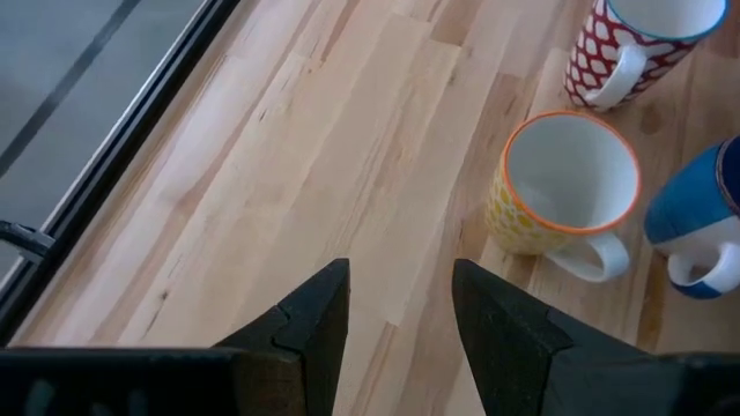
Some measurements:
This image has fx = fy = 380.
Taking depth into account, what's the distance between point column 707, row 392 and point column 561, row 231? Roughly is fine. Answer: 204 mm
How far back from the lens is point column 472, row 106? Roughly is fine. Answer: 378 mm
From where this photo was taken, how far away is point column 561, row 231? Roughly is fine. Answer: 225 mm
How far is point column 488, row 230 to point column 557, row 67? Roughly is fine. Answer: 196 mm
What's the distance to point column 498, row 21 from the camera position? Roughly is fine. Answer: 412 mm
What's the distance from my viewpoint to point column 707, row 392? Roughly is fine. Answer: 37 mm
